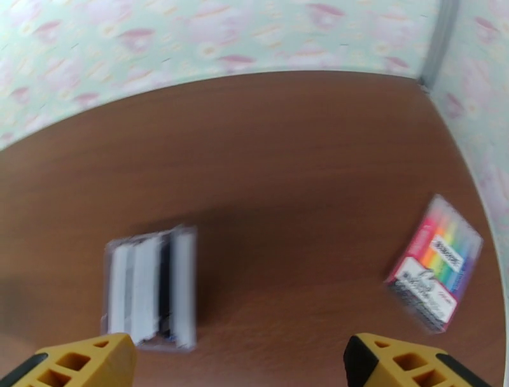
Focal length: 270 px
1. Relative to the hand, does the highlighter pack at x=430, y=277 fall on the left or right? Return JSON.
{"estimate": "right"}
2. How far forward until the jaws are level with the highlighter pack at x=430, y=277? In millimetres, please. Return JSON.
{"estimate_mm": 113}
